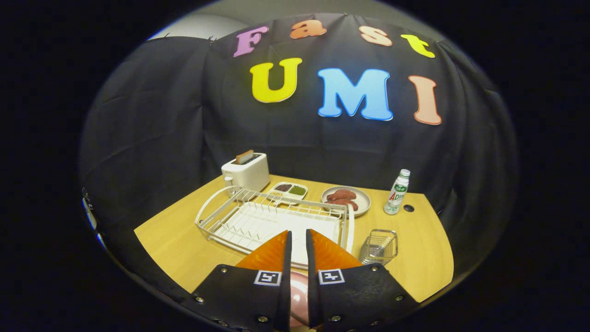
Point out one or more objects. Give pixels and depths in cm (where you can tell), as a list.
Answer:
- white toaster [247,171]: 57.5 cm
- small two-part dish [289,189]: 69.2 cm
- pink plate [297,290]
- small wire basket [378,246]
- green-labelled bottle [397,192]: 44.8 cm
- white wire dish rack [257,216]

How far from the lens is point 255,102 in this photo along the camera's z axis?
741 millimetres

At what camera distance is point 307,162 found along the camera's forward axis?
79.8 centimetres

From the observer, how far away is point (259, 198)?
64.3cm

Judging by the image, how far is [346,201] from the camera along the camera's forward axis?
1.899 feet

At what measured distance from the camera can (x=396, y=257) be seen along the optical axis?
29.1 centimetres

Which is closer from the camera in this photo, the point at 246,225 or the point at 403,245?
the point at 403,245

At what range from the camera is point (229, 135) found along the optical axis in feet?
2.876

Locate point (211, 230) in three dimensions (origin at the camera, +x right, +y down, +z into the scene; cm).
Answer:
(-29.5, 22.5, 41.2)

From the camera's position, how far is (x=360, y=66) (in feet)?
1.643

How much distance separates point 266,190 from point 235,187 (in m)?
0.183

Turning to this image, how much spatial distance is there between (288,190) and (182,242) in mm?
519

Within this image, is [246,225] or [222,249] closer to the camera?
[222,249]

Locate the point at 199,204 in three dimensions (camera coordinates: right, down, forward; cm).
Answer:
(-45.4, 17.0, 56.7)

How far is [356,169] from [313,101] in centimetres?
44.1

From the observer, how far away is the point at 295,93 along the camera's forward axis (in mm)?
666

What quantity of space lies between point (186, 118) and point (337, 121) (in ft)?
3.072
